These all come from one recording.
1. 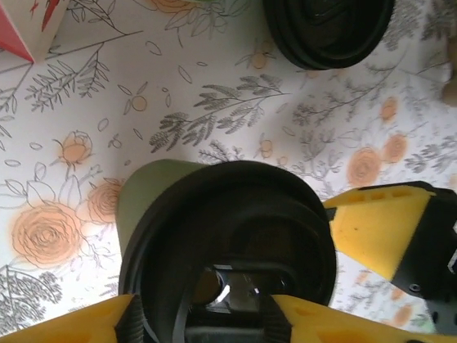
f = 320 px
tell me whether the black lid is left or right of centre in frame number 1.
Right
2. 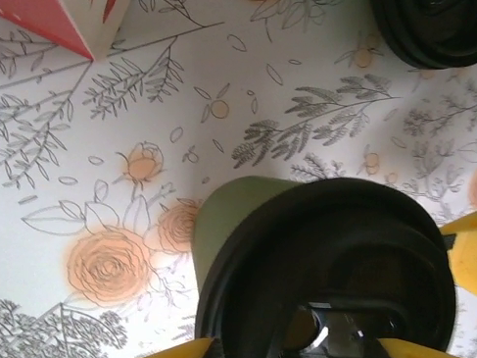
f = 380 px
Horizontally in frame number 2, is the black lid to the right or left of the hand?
Right
